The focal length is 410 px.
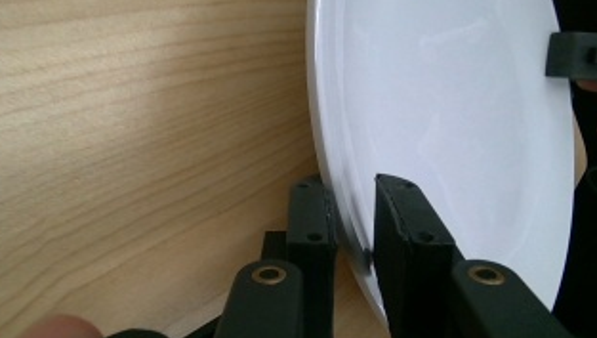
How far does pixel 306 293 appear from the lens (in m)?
0.08

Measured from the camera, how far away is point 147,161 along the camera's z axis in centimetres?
12.1

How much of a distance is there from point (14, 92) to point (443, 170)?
0.16 m

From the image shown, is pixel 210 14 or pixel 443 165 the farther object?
pixel 443 165

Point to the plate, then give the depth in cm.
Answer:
(454, 102), 19.8 cm

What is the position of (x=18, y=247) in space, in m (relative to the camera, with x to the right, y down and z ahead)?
(-0.065, 0.018, 0.097)

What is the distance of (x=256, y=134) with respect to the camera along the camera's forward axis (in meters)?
0.15

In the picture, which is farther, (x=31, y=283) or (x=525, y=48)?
(x=525, y=48)

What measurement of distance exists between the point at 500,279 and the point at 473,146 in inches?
5.79

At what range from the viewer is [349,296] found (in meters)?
0.16

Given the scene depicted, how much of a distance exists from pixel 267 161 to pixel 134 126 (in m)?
0.05

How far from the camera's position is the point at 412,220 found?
82 millimetres

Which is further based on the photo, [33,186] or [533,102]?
[533,102]

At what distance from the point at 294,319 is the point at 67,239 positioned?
0.07 m

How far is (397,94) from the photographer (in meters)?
0.17

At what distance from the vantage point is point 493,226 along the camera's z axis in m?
0.20

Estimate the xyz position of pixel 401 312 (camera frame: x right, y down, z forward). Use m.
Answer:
(0.020, 0.028, 0.078)

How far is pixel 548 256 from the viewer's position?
211 mm
